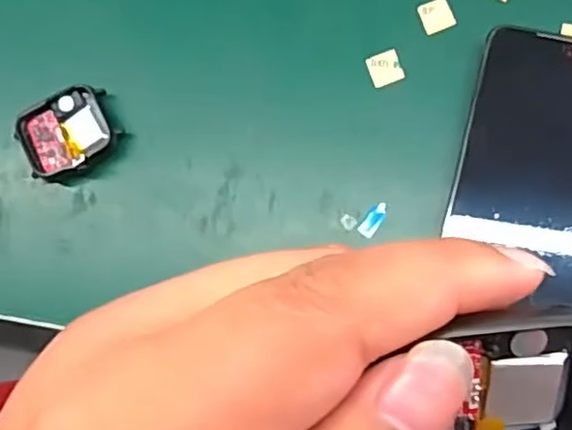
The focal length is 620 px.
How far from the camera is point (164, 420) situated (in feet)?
0.308

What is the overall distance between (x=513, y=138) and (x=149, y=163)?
0.179 m

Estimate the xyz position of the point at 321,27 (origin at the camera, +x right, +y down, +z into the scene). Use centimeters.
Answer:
(2.0, -9.3, 32.1)

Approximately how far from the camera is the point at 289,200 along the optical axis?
31.0 cm

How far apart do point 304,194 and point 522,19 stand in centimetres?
13.7

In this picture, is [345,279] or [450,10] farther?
[450,10]

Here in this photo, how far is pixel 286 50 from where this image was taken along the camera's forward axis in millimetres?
323

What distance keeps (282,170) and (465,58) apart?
4.13 inches

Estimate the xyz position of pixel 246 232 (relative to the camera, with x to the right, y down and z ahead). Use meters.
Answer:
(-0.018, 0.009, 0.312)

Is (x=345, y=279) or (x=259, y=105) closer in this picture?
(x=345, y=279)

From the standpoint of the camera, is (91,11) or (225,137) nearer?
(225,137)

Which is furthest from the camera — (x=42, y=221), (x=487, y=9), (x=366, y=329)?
(x=42, y=221)

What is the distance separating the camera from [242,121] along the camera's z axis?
0.322m

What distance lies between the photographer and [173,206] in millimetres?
323

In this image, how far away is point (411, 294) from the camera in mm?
103

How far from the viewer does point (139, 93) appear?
338 millimetres

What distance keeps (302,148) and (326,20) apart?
0.066 meters

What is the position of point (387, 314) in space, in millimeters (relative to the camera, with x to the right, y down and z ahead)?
(17, 17, 102)

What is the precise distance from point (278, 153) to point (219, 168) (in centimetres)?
3.0

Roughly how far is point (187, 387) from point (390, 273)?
3.7 centimetres

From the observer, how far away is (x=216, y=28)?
0.335 metres

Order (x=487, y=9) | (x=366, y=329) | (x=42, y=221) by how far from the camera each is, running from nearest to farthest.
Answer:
1. (x=366, y=329)
2. (x=487, y=9)
3. (x=42, y=221)

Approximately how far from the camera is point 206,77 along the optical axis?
0.330 m
